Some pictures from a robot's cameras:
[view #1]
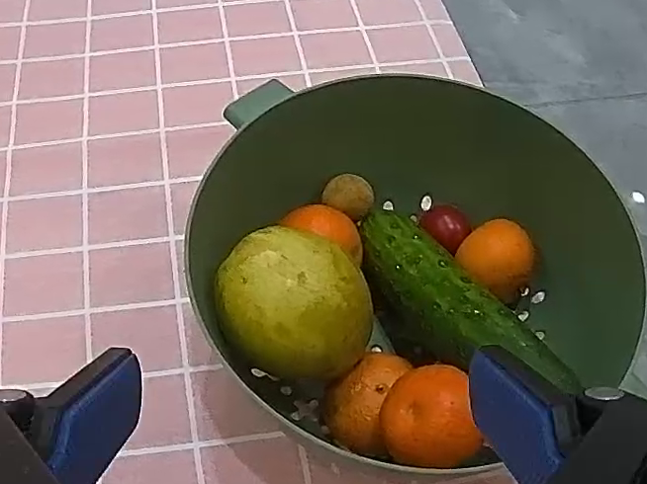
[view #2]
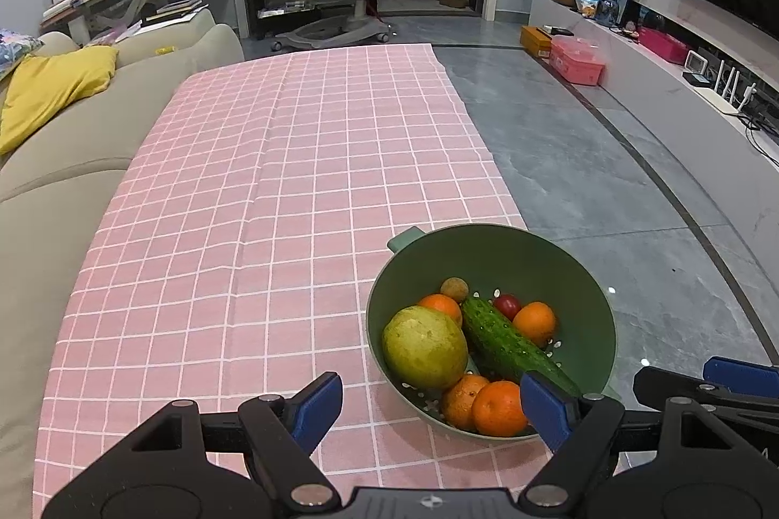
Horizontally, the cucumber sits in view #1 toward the right.
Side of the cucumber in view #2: right.
